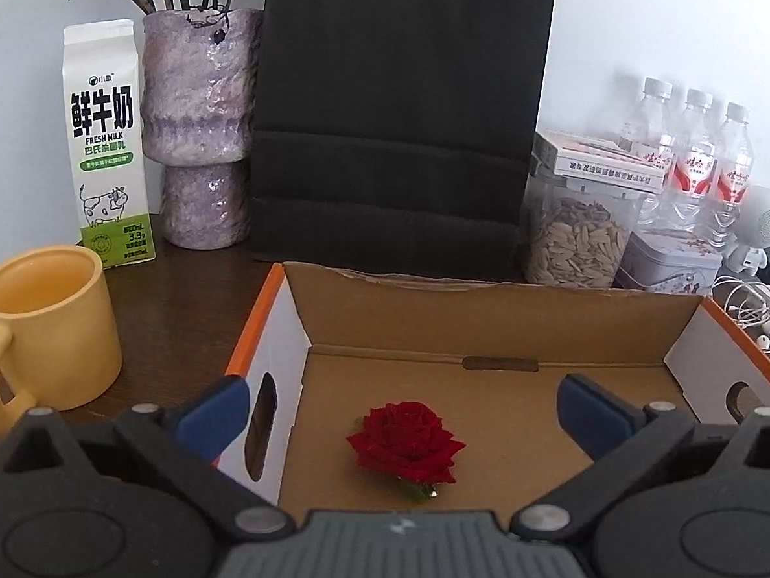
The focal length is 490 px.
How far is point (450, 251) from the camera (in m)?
0.460
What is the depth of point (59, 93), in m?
0.490
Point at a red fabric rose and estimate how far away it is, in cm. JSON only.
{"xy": [406, 441], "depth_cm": 23.9}
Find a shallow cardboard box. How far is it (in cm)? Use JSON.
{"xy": [492, 309], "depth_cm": 33.3}
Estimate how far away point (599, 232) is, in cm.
44.6
